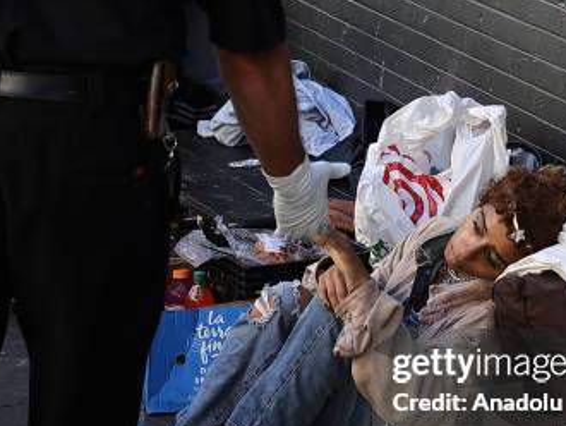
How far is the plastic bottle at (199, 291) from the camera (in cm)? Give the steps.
Edges: (199, 269), (199, 307)
Real size ≈ 12.6 cm
Apparent size = 307 − 269 = 38 px
Focal length ≈ 1720 px
Distance = focal length × real size ÷ apparent size = 1720 × 12.6 ÷ 38 = 570.3 cm
